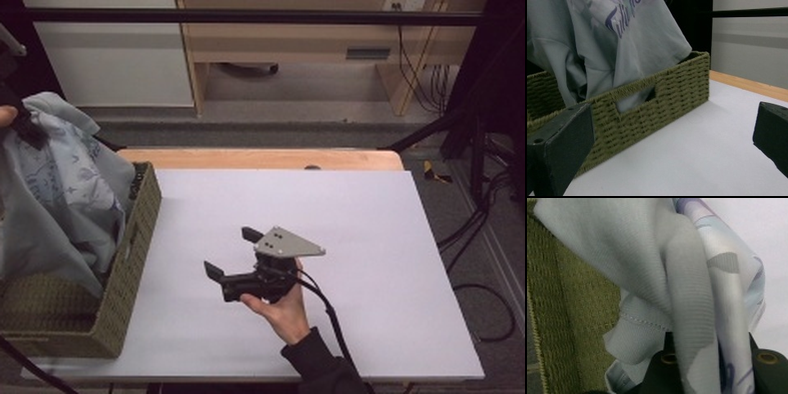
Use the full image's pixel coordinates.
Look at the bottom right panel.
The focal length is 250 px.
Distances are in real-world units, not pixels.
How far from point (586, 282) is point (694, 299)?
1.355 ft

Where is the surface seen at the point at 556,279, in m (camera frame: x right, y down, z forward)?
(-0.170, -0.027, 0.439)

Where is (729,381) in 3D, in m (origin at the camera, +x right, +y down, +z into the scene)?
(0.021, 0.025, 0.069)

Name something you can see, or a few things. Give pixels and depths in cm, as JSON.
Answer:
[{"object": "basket", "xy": [559, 305], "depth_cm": 42.9}, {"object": "cloth", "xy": [688, 299], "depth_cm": 6.7}]

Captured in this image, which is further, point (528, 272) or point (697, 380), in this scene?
point (528, 272)

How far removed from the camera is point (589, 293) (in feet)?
1.492

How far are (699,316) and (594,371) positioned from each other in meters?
0.420

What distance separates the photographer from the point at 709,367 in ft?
0.209

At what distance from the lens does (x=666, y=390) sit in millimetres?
66

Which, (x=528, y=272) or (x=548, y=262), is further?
(x=548, y=262)

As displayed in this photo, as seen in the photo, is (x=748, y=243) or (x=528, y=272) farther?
(x=748, y=243)

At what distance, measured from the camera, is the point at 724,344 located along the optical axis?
0.234 feet

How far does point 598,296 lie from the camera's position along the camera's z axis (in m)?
0.453

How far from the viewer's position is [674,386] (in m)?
0.068

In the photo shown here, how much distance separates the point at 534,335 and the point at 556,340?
0.172ft

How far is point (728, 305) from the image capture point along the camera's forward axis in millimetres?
72

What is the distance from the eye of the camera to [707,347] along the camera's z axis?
65 mm

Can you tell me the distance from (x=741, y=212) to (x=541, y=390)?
112.1cm
